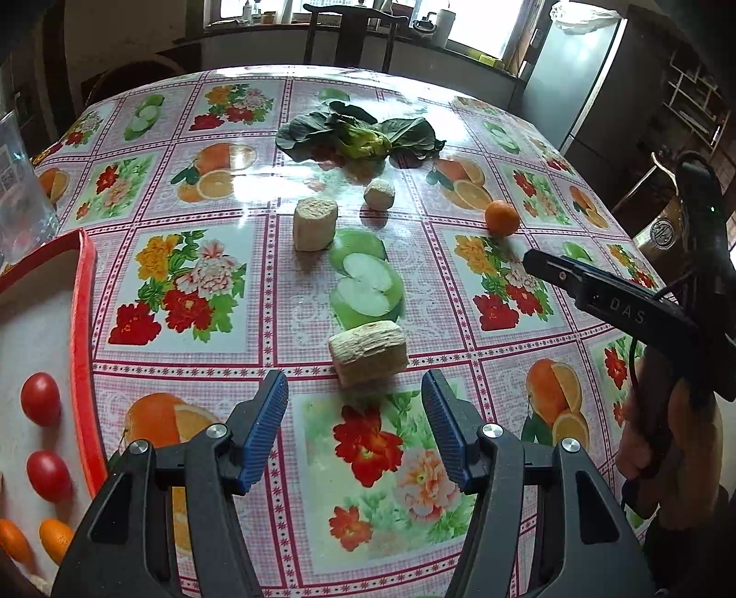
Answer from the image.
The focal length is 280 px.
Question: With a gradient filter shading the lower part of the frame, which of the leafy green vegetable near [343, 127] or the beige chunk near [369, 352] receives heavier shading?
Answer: The beige chunk.

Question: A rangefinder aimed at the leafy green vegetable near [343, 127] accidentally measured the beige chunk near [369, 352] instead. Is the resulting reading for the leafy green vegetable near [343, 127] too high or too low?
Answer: Too low.

